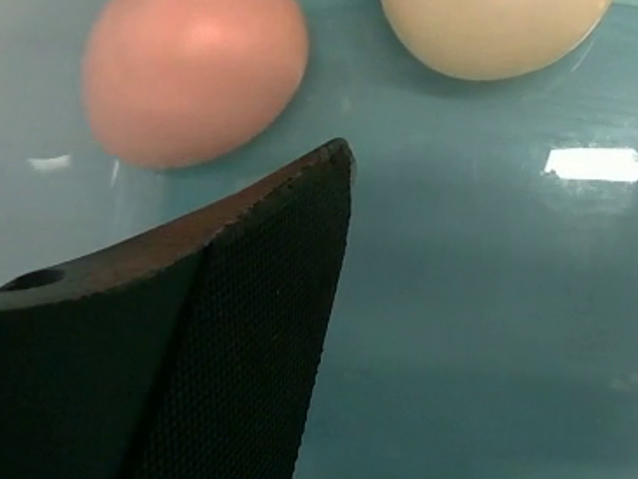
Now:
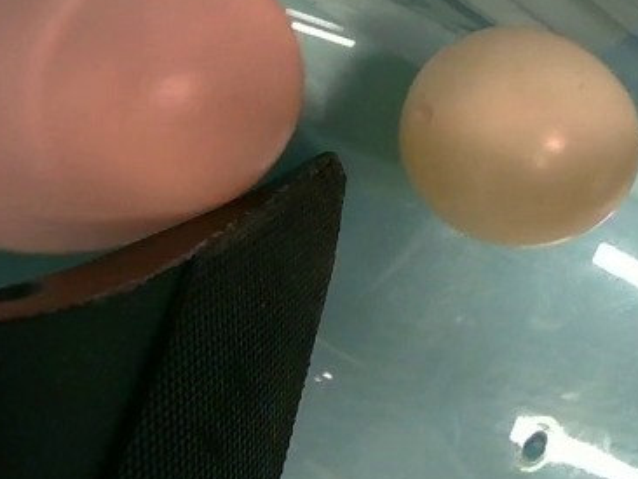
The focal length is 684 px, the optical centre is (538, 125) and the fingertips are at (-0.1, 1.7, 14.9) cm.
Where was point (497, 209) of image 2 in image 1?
[479, 52]
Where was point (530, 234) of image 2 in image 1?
[522, 64]
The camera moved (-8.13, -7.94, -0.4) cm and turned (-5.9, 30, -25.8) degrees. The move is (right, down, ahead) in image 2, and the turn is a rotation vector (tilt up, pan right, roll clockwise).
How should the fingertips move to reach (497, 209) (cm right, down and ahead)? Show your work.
Match in image 1: (479, 52)
Lens distortion: small
Without the rotation = (479, 52) rotated by (5.9, -30, 25.8) degrees = (139, -156)
Shift in y = -156 − 209 = -365 px
Pixels from centre = -156 − 125 = -281 px
Depth = (focal length × move down − pixels from centre × move ahead) ÷ shift = (684 × (-7.94) − (-281) × (-0.4)) ÷ (-365) = (-5430.96 − 112.4) ÷ (-365) = -5543.36 ÷ (-365) = 15.2 cm
Right of the camera = (x − centre x) × depth ÷ focal length = (497 − 538) × 15.2 ÷ 684 = -0.9 cm
Down from the camera = (y − centre y) × depth ÷ focal length = (209 − 125) × 15.2 ÷ 684 = 1.9 cm
Offset = (right, down, depth) − fingertips = (-0.9, 1.9, 15.2) − (-0.1, 1.7, 14.9) = (-0.8, 0.2, 0.3) cm
Between the fingers? yes
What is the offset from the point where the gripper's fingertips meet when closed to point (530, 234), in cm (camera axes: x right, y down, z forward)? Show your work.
Match in image 1: (522, 64)
Lens distortion: small
Without the rotation = (522, 64) rotated by (5.9, -30, 25.8) degrees = (186, -113)
Shift in y = -113 − 234 = -347 px
Pixels from centre = -113 − 125 = -238 px
Depth = (focal length × move down − pixels from centre × move ahead) ÷ shift = (684 × (-7.94) − (-238) × (-0.4)) ÷ (-347) = (-5430.96 − 95.2) ÷ (-347) = -5526.16 ÷ (-347) = 15.9 cm
Right of the camera = (x − centre x) × depth ÷ focal length = (530 − 538) × 15.9 ÷ 684 = -0.2 cm
Down from the camera = (y − centre y) × depth ÷ focal length = (234 − 125) × 15.9 ÷ 684 = 2.5 cm
Offset = (right, down, depth) − fingertips = (-0.2, 2.5, 15.9) − (-0.1, 1.7, 14.9) = (-0.1, 0.8, 1.0) cm
Between the fingers? maybe
